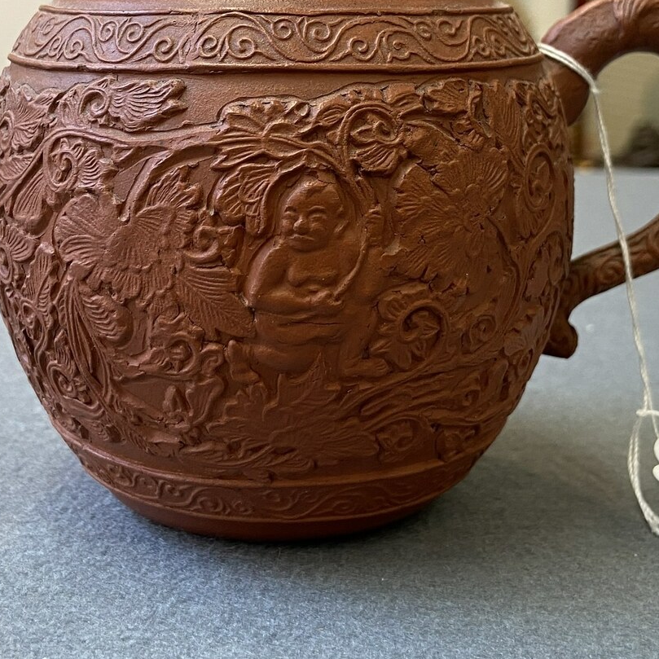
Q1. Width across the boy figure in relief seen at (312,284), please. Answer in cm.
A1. approximately 2.2 cm

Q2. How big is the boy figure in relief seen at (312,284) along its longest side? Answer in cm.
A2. approximately 3.3 cm

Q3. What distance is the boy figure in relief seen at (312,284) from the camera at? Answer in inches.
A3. approximately 10.9 in

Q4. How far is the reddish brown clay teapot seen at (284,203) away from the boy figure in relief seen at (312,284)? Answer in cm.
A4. approximately 1.4 cm

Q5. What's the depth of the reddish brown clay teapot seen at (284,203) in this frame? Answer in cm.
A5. approximately 27.4 cm

